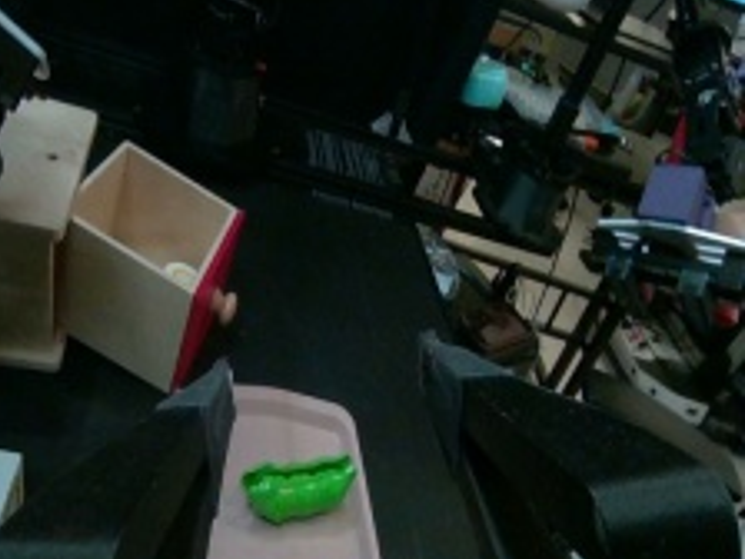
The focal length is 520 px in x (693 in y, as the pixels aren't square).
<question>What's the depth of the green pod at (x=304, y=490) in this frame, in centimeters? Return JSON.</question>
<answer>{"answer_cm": 39.3}</answer>
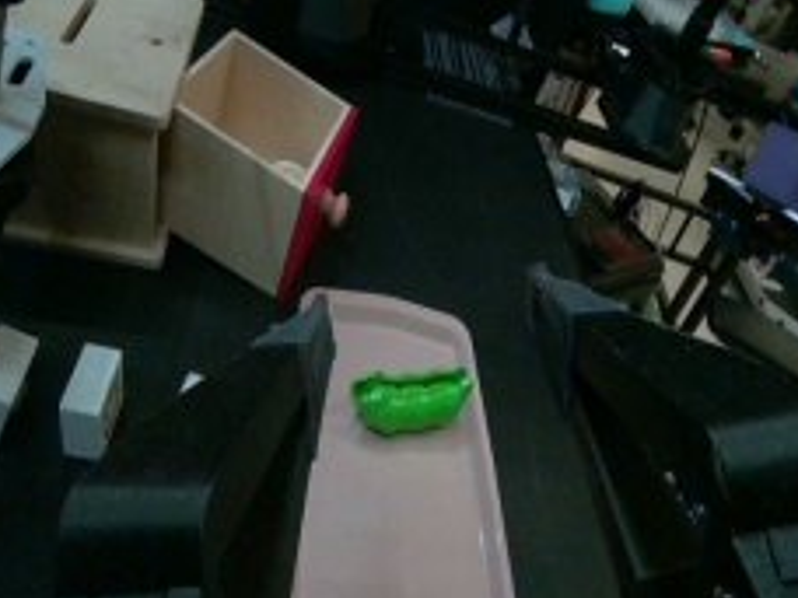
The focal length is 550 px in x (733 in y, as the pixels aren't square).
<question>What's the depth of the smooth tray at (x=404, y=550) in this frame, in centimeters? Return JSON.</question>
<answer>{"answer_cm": 35.5}</answer>
